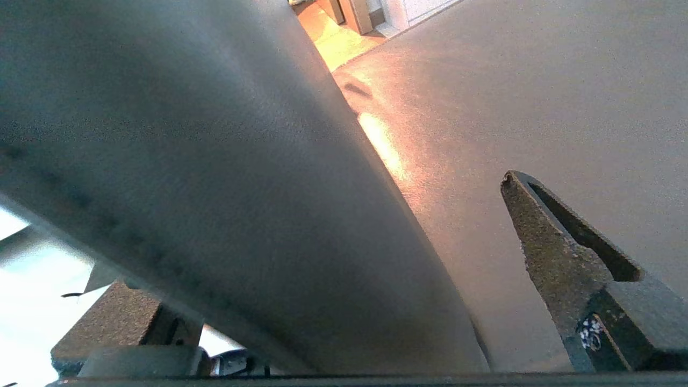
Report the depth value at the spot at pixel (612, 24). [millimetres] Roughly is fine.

283 mm.

